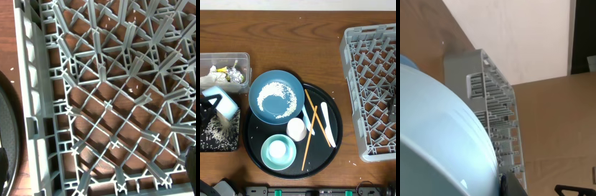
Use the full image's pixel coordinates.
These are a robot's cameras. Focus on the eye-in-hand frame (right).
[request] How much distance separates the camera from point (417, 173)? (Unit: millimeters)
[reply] 114 mm
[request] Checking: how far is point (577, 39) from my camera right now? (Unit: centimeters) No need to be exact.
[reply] 91 cm
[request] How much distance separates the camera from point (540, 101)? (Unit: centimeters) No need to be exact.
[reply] 119 cm
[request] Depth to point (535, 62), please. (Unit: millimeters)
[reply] 1040 mm
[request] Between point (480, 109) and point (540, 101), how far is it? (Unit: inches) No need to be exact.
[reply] 27 in
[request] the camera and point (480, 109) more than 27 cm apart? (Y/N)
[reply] Y
